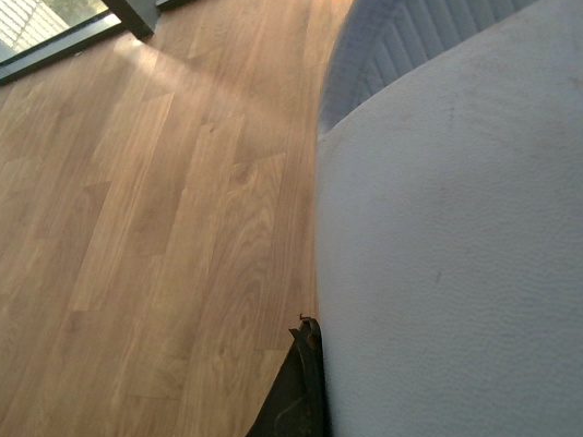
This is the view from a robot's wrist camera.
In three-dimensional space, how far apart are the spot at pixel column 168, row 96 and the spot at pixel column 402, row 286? The distance separating the spot at pixel column 168, row 96 and the spot at pixel column 402, row 286 is roughly 1.049 m.
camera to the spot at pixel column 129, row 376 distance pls From the viewpoint of this photo, the spot at pixel column 129, row 376 is 0.672 m away.
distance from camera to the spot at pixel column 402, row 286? From where the picture was taken, the spot at pixel column 402, row 286 is about 0.068 m away.
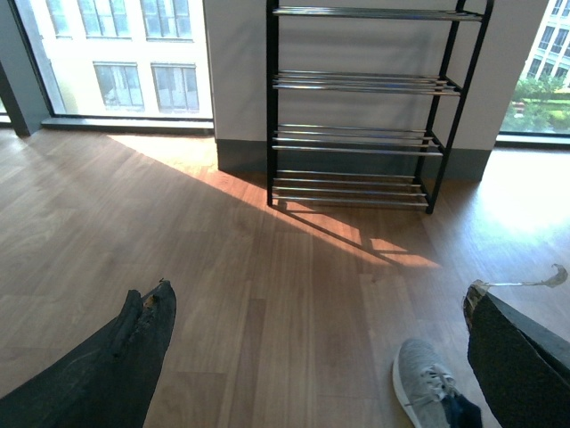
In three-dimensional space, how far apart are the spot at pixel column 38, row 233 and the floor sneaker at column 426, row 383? The distance separating the spot at pixel column 38, row 233 and the floor sneaker at column 426, row 383 is roughly 0.989 m.
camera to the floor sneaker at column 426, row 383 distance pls From the viewpoint of this photo, the floor sneaker at column 426, row 383 is 0.531 m away.
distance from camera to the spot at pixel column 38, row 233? From where the picture was taken, the spot at pixel column 38, row 233 is about 0.945 m away.
